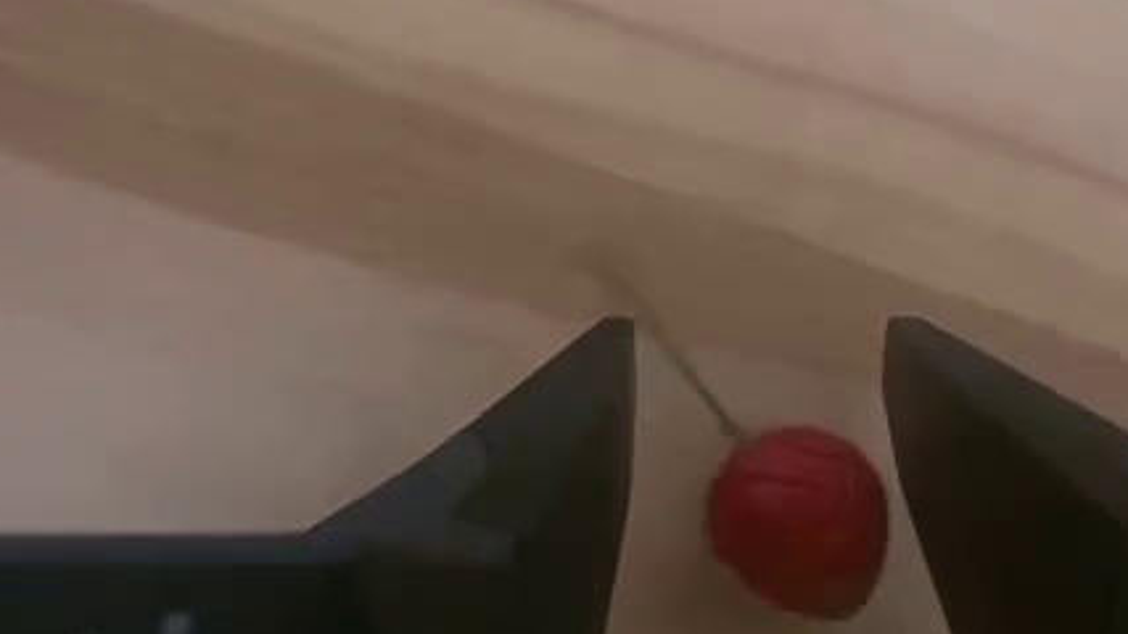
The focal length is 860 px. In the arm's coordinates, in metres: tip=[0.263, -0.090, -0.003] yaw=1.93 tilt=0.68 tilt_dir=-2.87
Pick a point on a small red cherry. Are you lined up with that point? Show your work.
Small red cherry: pixel (796, 516)
Going straight down, the gripper lands at: (756, 356)
Gap right in the picture ≈ 0.002 m
Gap up in the picture ≈ -0.021 m
Picture right, in the arm's axes = (cos(yaw), sin(yaw)) = (cos(1.93), sin(1.93)) = (-0.352, 0.936)
Picture up, in the arm's axes = (-sin(yaw), cos(yaw)) = (-0.936, -0.352)
Move = gap right × picture right + gap up × picture up = 0.002 × (-0.352, 0.936) + (-0.021) × (-0.936, -0.352) = (0.019, 0.009) m
Target = tip + move = (0.263, -0.090) + (0.019, 0.009) = (0.282, -0.081) m
Length of the move = √(0.019² + 0.009²) = 0.021 m
Lined up (within 0.02 m)? 0.021 ≥ 0.02, so no
